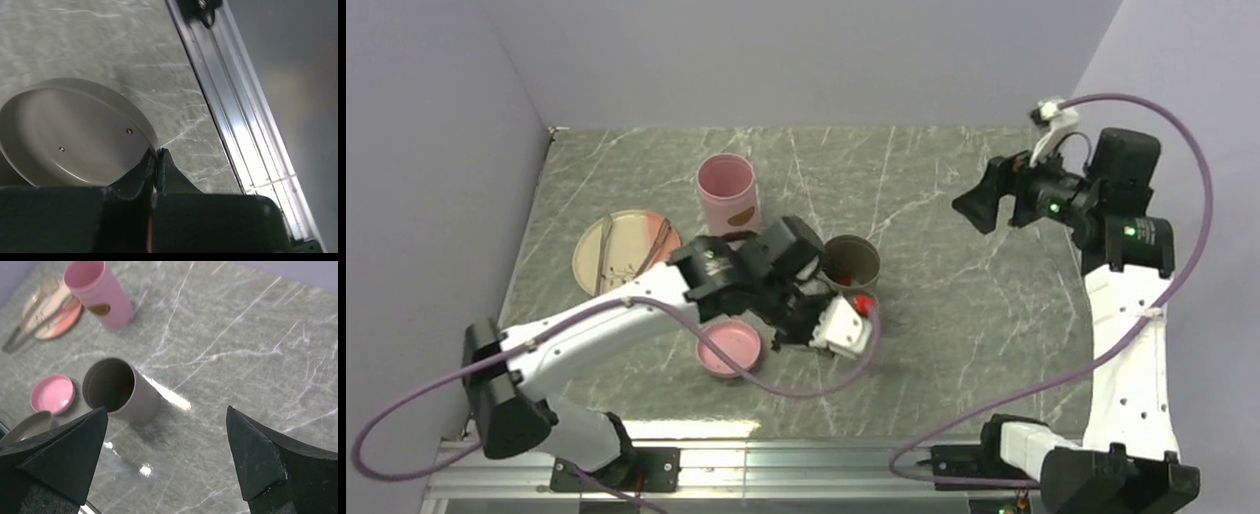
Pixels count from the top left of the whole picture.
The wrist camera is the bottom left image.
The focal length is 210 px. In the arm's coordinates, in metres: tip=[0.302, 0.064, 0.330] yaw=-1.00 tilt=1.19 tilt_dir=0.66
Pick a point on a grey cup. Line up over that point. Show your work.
Grey cup: pixel (140, 405)
Where the gripper would land: (203, 439)
Error right in the picture ~ -0.106 m
Error up in the picture ~ 0.055 m
Picture right, in the arm's axes = (cos(yaw), sin(yaw)) = (cos(-1.00), sin(-1.00)) = (0.540, -0.841)
Picture up, in the arm's axes = (-sin(yaw), cos(yaw)) = (0.841, 0.540)
Move = error right * picture right + error up * picture up = -0.106 * (0.540, -0.841) + 0.055 * (0.841, 0.540) = (-0.011, 0.119) m
Target = tip + move = (0.302, 0.064) + (-0.011, 0.119) = (0.291, 0.183) m
Distance to move = sqrt((-0.011)**2 + 0.119**2) = 0.120 m
Lined up before the move (within 0.02 m)? 0.120 >= 0.02, so no
